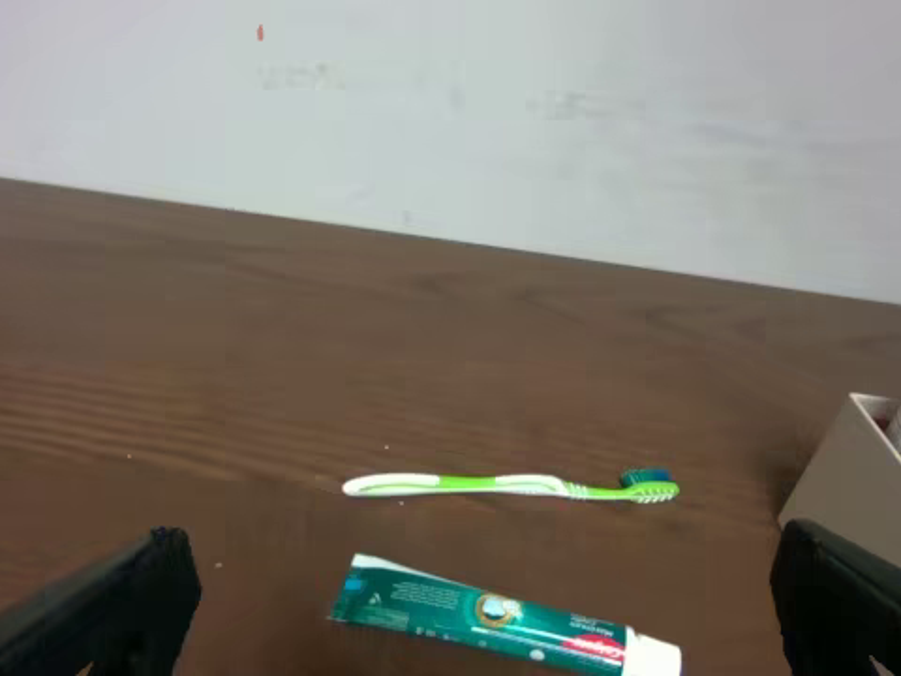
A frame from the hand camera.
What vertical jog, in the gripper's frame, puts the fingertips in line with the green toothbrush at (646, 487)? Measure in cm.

15.7 cm down

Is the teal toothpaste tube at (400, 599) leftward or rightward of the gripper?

left

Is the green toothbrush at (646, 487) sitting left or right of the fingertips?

right

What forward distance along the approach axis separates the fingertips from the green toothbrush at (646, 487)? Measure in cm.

20.5 cm

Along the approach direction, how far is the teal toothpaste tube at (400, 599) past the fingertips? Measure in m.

0.114 m

